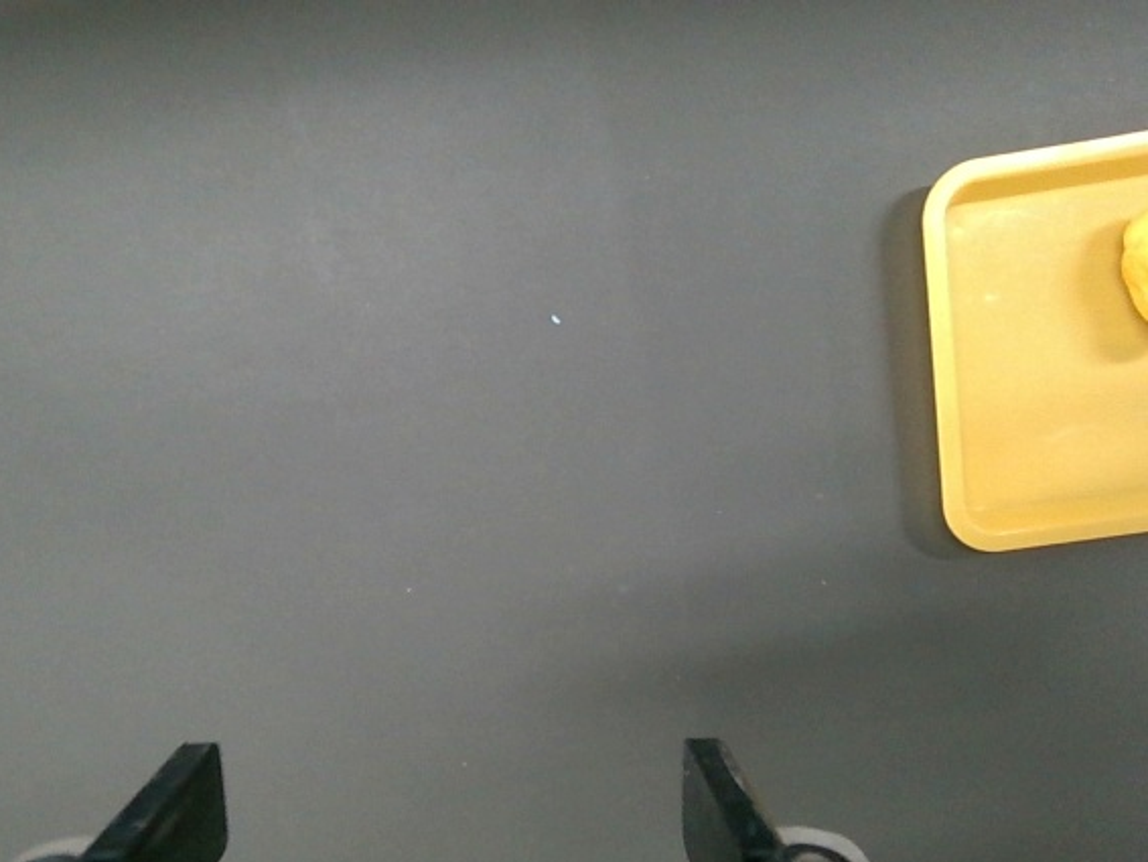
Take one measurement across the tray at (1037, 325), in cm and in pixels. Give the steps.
Real size ≈ 26.3 cm
Edges: (1035, 151), (1035, 544)
Apparent size = 544 - 151 = 393 px
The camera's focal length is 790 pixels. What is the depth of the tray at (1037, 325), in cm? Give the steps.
Depth = focal length · real size / apparent size = 790 · 26.3 / 393 = 52.9 cm
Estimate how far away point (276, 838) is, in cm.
64.3
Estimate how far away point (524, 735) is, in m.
0.617
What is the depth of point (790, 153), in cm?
53.0
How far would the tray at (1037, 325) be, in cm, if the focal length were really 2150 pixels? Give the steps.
Depth = focal length · real size / apparent size = 2150 · 26.3 / 393 = 143.9 cm
